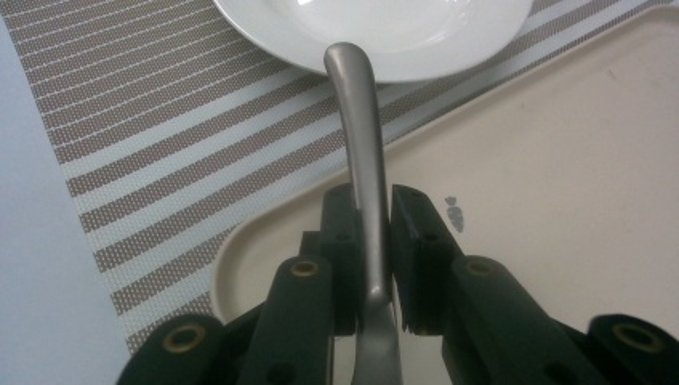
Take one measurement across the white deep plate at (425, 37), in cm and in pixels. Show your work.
True size ≈ 14.4 cm
Edge pixels: (252, 40), (510, 40)
Size in the image = 510 - 252 = 258 px
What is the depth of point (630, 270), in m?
0.178
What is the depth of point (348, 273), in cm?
7.8
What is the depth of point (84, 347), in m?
0.149
